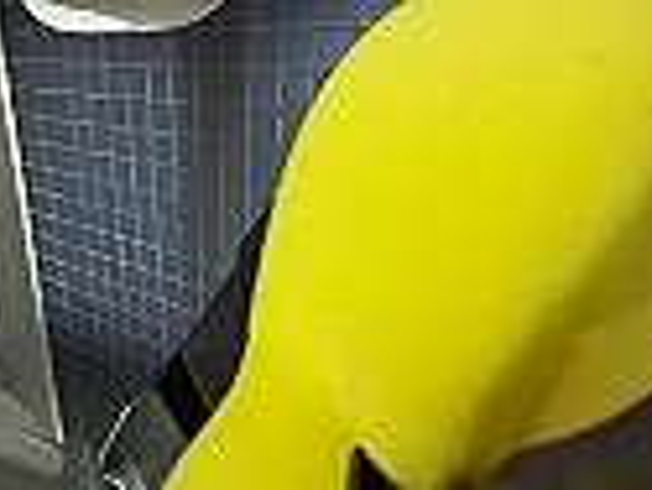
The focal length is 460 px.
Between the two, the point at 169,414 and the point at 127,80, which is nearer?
the point at 169,414

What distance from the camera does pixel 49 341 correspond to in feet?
3.604

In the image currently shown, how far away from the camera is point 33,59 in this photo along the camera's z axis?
847mm

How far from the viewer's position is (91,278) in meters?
0.931

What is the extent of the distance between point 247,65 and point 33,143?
565mm

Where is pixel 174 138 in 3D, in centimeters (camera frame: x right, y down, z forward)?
(-24.0, -17.0, 72.2)

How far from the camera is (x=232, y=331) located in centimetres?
44.0

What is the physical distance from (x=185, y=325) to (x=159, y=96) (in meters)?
0.397

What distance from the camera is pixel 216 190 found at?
70.7 centimetres

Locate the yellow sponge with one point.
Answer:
[482, 237]

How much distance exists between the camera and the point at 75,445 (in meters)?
1.175

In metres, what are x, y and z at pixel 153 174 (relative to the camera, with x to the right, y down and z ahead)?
(-0.290, -0.118, 0.764)

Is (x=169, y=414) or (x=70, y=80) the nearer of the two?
(x=169, y=414)

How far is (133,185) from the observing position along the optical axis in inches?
31.35

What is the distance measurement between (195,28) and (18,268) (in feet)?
2.360

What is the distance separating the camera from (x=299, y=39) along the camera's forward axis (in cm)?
57.7

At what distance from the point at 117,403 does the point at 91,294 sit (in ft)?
0.868
